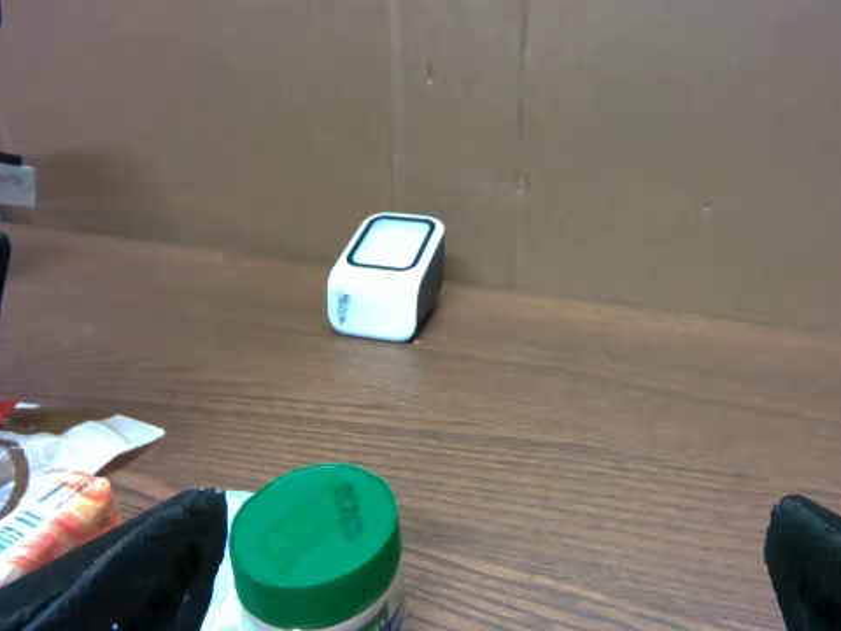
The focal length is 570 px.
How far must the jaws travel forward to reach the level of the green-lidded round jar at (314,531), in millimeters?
95mm

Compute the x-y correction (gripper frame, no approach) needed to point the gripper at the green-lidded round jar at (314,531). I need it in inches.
Left: 2.9in, then down: 3.9in

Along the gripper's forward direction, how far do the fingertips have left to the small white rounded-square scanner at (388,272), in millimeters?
420mm

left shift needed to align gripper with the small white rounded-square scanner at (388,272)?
Yes

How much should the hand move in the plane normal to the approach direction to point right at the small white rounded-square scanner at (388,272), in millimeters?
Left: 104mm, then down: 112mm

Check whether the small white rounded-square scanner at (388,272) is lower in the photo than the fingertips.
No

